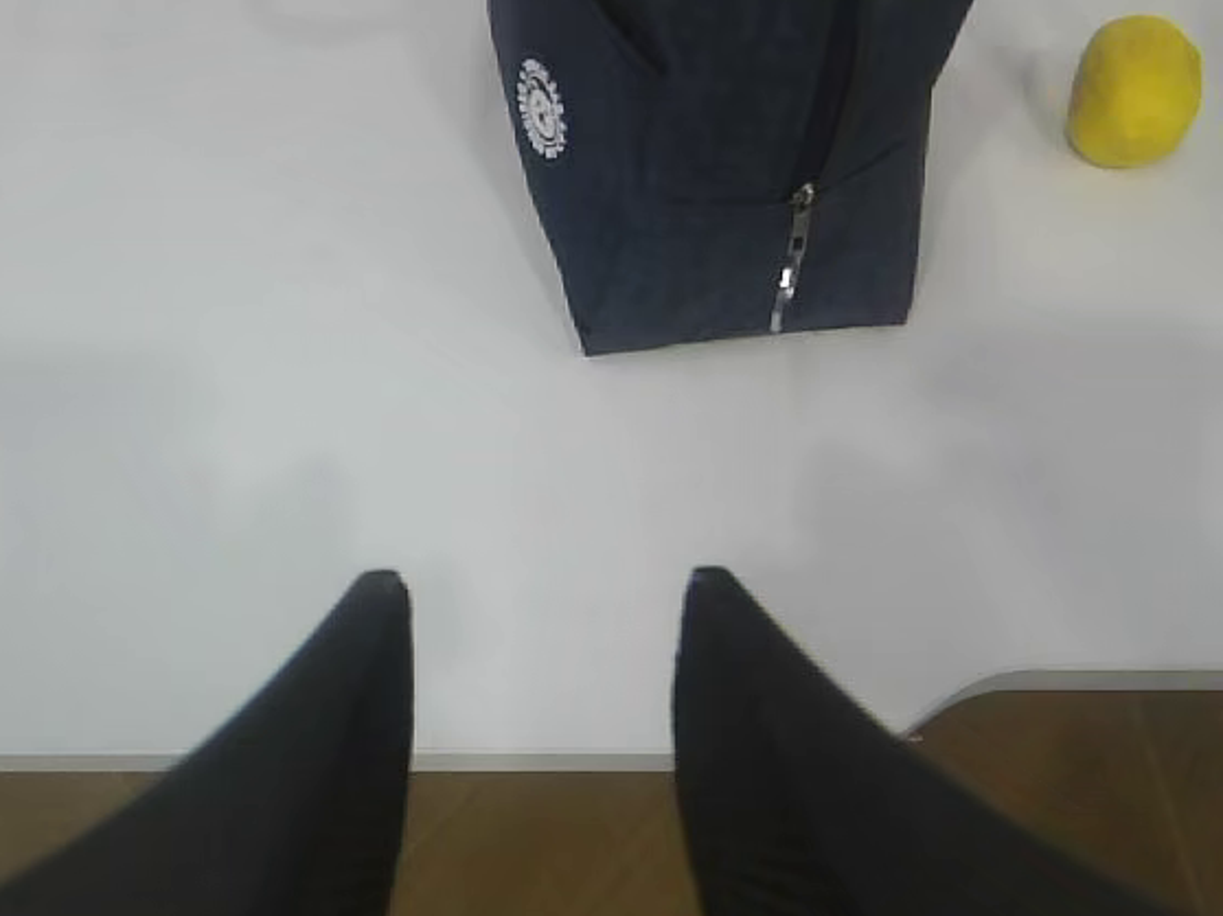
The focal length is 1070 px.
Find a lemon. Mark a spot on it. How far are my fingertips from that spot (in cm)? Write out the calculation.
Where the fingertips would meet: at (541, 644), depth: about 12.0 cm
Lemon: at (1138, 90), depth: about 47.0 cm
Forward = object depth - fingertip depth = 47.0 - 12.0 = 35.0 cm
Right of the fingertips: about 26.4 cm
Down from the fingertips: about -14.8 cm
Distance = sqrt(forward^2 + right^2 + down^2) = sqrt(35.0^2 + 26.4^2 + (-14.8)^2) = 46.3 cm
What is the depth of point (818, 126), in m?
0.35
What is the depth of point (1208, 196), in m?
0.49
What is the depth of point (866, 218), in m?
0.40
